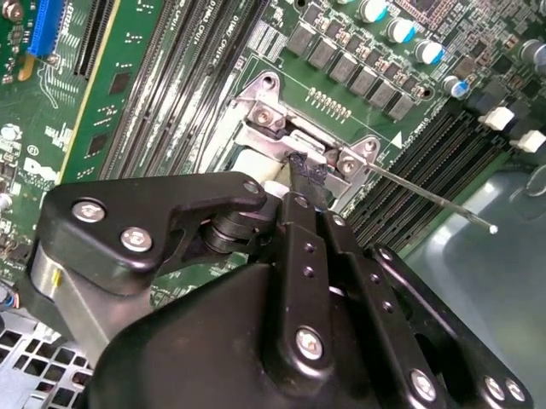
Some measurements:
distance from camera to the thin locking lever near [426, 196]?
Approximately 122mm
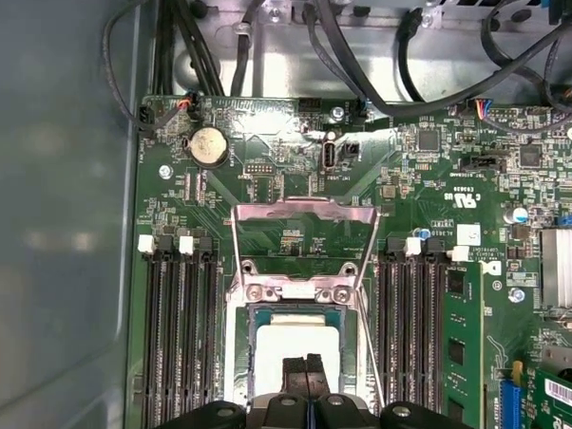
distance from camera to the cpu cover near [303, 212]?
Approximately 205mm
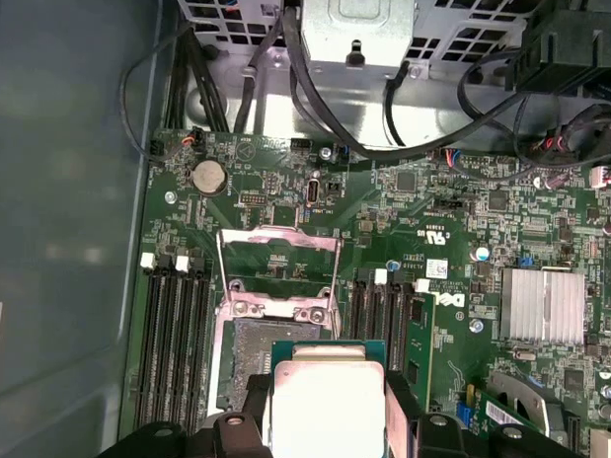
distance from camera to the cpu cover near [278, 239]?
Approximately 242mm
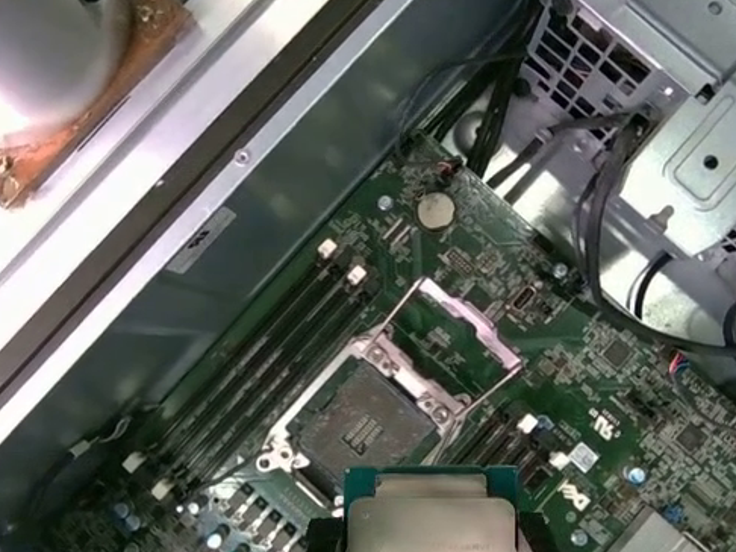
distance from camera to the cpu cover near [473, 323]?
Approximately 317mm
